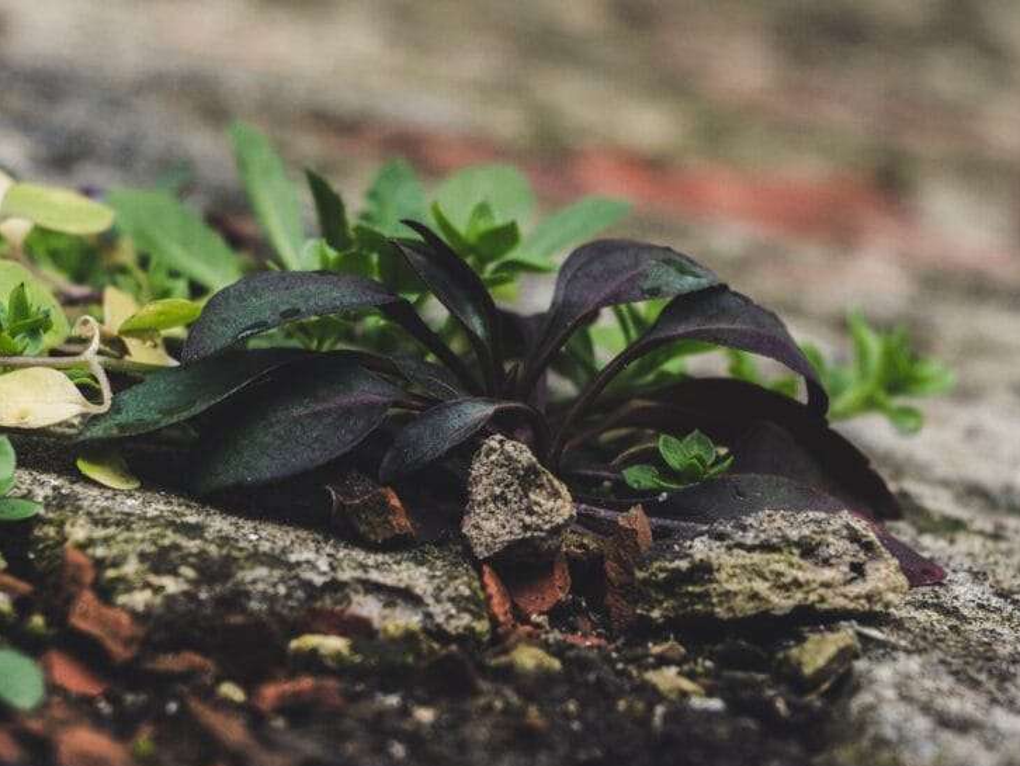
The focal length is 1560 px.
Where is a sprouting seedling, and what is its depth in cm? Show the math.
Pixel: (866, 374)
Opposite edges: (728, 366), (954, 380)
Size in the image = sqrt((954 - 728)**2 + (380 - 366)**2) = 226 px
True size ~ 5.4 cm
Depth = focal length * true size / size in the image = 1560 * 5.4 / 226 = 37.3 cm
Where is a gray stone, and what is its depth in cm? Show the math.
Pixel: (247, 565)
Opposite edges: (16, 492), (484, 612)
Size in the image = sqrt((484 - 16)**2 + (612 - 492)**2) = 483 px
True size ~ 8.0 cm
Depth = focal length * true size / size in the image = 1560 * 8.0 / 483 = 25.8 cm
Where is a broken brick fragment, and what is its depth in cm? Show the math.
Pixel: (299, 695)
Opposite edges: (253, 697), (343, 692)
Size in the image = sqrt((343 - 253)**2 + (697 - 692)**2) = 90 px
True size ~ 1.4 cm
Depth = focal length * true size / size in the image = 1560 * 1.4 / 90 = 24.3 cm
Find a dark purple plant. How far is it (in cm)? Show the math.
Pixel: (507, 385)
Opposite edges: (120, 392), (866, 457)
Size in the image = sqrt((866 - 120)**2 + (457 - 392)**2) = 749 px
True size ~ 13.9 cm
Depth = focal length * true size / size in the image = 1560 * 13.9 / 749 = 29.0 cm
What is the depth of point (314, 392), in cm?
27.6
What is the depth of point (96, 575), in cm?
24.9
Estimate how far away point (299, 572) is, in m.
0.257
